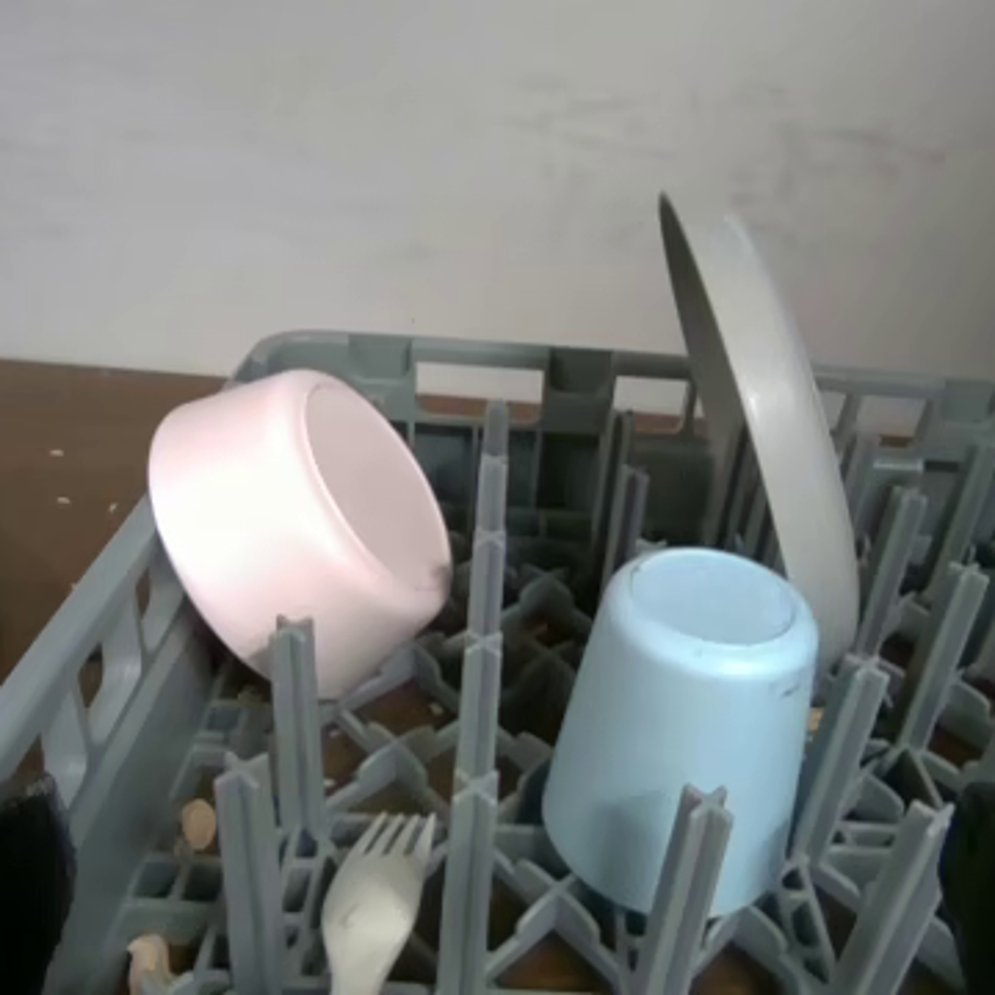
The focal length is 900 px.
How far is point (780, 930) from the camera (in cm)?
25.8
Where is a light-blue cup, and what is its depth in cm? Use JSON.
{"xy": [689, 700], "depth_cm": 22.2}
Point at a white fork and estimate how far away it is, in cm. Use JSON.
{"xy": [366, 921], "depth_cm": 23.2}
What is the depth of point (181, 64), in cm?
54.1
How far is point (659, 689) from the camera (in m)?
0.225
